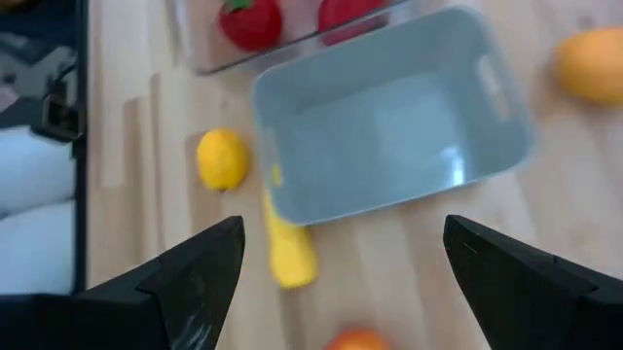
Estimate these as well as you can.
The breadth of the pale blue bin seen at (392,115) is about 7.8 inches.
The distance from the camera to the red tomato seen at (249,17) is 12.4 inches.
